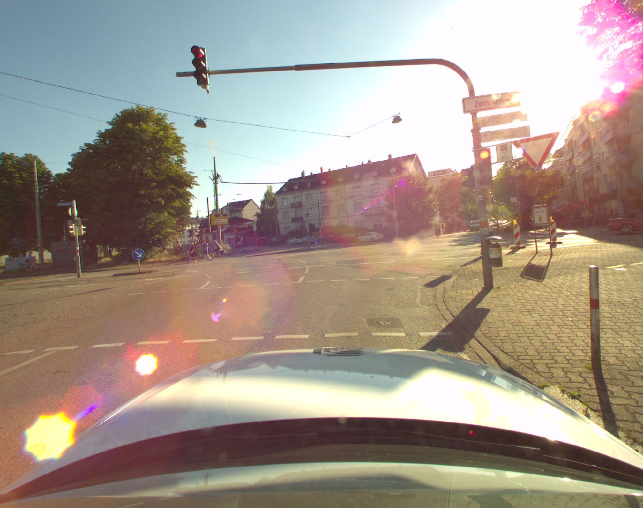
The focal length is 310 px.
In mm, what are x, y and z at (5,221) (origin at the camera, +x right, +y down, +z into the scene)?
(-37915, -3993, 38732)

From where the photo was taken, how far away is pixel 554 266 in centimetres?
836

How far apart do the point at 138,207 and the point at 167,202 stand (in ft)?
9.00

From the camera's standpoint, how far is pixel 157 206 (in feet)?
107

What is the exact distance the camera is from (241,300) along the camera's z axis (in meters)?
7.47

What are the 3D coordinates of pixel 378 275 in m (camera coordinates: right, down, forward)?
(1.85, 0.65, 9.92)

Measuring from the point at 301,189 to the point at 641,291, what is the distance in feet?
247

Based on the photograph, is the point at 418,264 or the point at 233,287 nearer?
the point at 233,287

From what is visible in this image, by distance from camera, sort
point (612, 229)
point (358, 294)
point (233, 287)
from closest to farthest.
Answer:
1. point (358, 294)
2. point (233, 287)
3. point (612, 229)

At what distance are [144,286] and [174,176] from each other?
24025 mm

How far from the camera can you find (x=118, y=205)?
30102mm

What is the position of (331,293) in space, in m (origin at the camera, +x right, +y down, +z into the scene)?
(0.25, 0.93, 7.54)

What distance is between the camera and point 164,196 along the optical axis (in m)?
31.9

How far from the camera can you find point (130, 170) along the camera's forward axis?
2933 centimetres

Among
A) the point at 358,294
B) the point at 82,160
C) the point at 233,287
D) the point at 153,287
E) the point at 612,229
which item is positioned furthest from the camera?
the point at 82,160

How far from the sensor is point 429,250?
17.5 m

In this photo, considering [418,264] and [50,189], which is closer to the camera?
[418,264]

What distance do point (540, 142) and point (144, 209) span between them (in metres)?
36.0

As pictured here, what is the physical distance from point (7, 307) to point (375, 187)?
63.1 meters

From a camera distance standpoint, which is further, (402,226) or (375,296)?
(402,226)

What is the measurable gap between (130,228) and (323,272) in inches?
1101

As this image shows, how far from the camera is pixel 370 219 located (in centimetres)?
6830

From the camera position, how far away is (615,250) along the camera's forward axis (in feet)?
33.8
